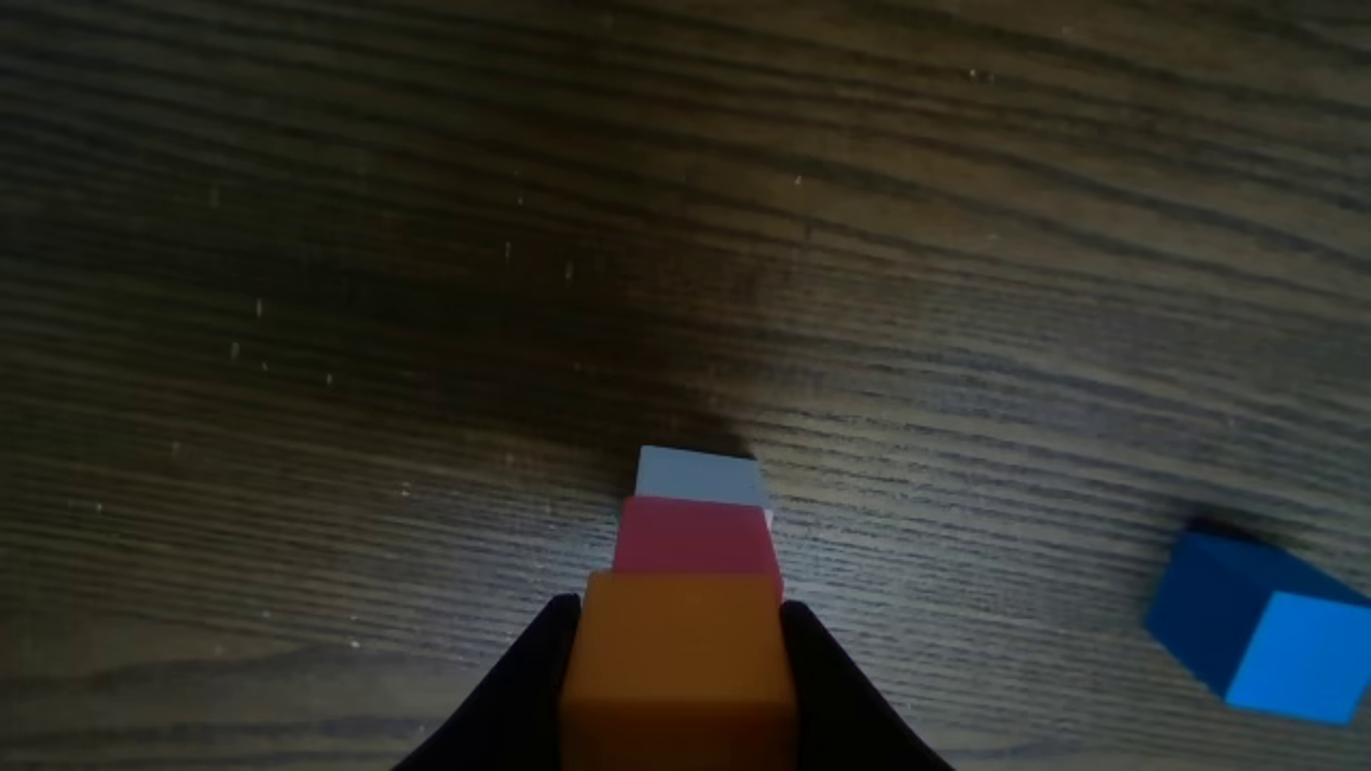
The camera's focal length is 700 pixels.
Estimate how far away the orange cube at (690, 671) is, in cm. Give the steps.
Real size ≈ 2.5 cm
Opposite edges: (568, 671), (789, 671)
Size in the image = 789 - 568 = 221 px
Distance = focal length · real size / size in the image = 700 · 2.5 / 221 = 7.9 cm
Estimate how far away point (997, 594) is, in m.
0.160
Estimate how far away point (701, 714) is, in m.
0.074
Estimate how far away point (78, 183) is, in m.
0.139
